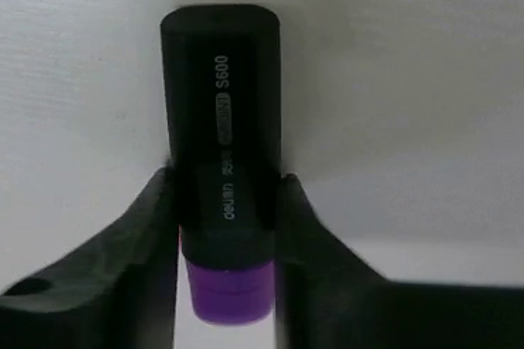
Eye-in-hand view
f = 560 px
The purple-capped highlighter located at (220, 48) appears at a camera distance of 10.9 cm.
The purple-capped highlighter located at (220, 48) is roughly 2.4 cm across.
